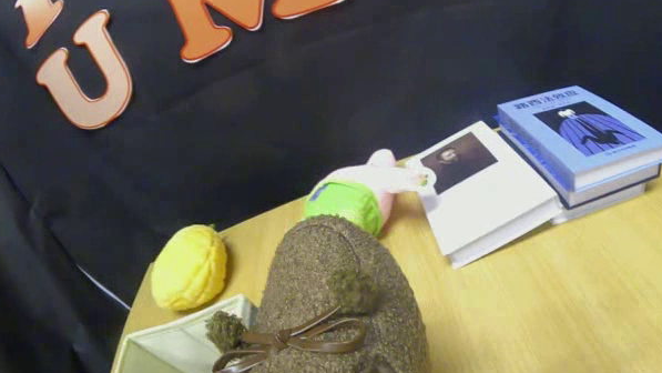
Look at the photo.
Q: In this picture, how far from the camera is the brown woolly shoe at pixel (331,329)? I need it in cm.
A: About 13.5 cm
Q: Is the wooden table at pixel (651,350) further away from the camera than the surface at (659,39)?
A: No
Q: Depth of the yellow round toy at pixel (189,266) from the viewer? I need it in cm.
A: About 59.1 cm
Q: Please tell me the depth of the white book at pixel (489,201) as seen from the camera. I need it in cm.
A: About 44.9 cm
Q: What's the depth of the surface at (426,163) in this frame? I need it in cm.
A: About 62.5 cm
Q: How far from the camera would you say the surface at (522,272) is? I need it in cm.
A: About 38.9 cm
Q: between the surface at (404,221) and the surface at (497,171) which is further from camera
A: The surface at (404,221)
